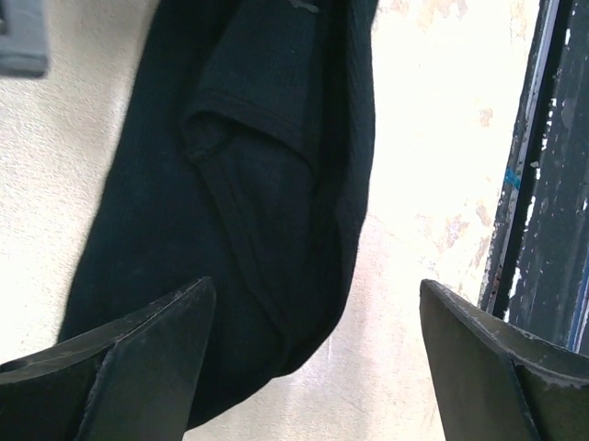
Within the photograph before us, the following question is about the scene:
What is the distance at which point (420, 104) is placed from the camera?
0.21 m

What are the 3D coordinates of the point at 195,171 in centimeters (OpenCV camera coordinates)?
(-4.2, -2.1, 17.6)

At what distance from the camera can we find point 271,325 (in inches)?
7.28

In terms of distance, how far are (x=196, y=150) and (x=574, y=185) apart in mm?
234

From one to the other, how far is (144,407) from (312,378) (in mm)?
117

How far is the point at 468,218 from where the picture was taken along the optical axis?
0.731ft

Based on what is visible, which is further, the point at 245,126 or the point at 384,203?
the point at 384,203

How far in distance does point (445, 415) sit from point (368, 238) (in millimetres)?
105

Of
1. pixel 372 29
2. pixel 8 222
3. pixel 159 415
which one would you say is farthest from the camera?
pixel 372 29

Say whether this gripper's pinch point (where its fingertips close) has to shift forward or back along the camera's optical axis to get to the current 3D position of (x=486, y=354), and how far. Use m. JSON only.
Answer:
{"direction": "back", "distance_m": 0.068}

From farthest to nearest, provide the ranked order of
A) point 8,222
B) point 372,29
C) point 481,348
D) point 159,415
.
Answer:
1. point 372,29
2. point 8,222
3. point 159,415
4. point 481,348

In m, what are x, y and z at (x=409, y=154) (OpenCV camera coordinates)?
(0.062, -0.035, 0.208)

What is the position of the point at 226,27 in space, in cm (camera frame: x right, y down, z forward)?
(-2.8, -8.2, 17.2)

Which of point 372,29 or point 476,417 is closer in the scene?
point 476,417

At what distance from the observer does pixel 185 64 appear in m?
0.17

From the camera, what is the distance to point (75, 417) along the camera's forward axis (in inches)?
2.86

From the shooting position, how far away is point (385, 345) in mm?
211

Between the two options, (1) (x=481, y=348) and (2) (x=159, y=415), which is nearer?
(1) (x=481, y=348)

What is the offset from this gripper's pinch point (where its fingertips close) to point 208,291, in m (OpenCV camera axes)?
(-0.039, 0.000, -0.003)

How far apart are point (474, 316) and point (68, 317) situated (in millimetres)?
152

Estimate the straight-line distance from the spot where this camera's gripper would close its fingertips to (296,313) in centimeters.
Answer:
4.5

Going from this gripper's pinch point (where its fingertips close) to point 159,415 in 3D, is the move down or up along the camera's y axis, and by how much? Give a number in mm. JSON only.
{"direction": "down", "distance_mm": 25}

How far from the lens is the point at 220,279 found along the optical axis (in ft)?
0.58

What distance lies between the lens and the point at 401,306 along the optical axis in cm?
21.3

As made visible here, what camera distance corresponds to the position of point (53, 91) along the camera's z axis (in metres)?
0.16

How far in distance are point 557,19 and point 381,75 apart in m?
0.14

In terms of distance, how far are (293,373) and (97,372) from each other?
13.2 cm
